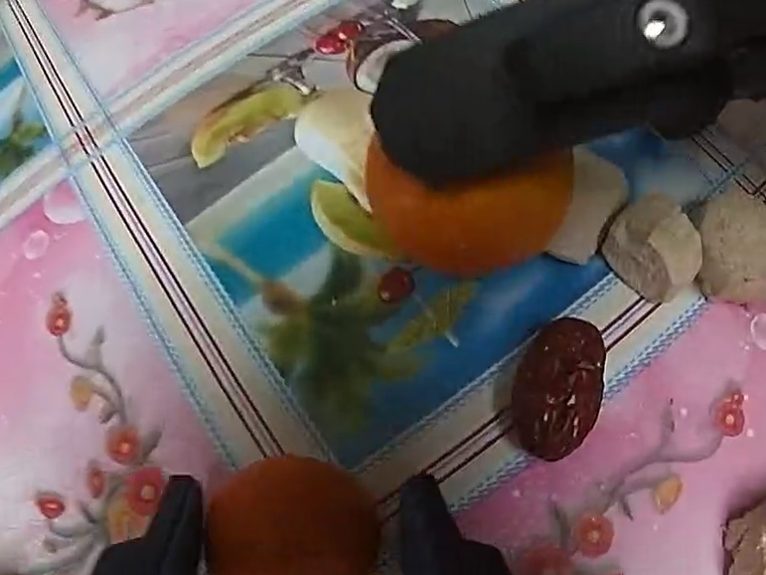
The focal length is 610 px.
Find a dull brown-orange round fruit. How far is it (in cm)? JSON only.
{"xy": [290, 530], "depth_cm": 10.3}
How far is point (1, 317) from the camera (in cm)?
17.3
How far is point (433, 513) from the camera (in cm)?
10.2
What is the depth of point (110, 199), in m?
0.177
